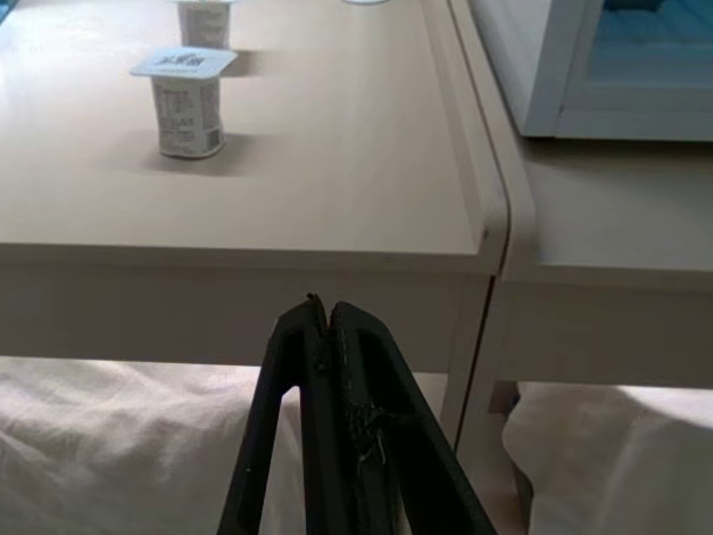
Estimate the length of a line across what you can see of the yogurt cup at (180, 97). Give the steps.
Real span: about 7.4 cm
Edges: (176, 156), (185, 47)
Apparent span = sqrt((185 - 176)^2 + (156 - 47)^2) = 109 px
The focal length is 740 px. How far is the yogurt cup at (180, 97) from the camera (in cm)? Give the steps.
Distance from the camera = focal length * real span / apparent span = 740 * 7.4 / 109 = 50.2 cm
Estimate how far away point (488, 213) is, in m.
0.414
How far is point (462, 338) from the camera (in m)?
0.479
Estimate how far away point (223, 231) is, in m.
0.452
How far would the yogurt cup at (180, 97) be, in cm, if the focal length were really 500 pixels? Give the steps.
Distance from the camera = focal length * real span / apparent span = 500 * 7.4 / 109 = 33.9 cm
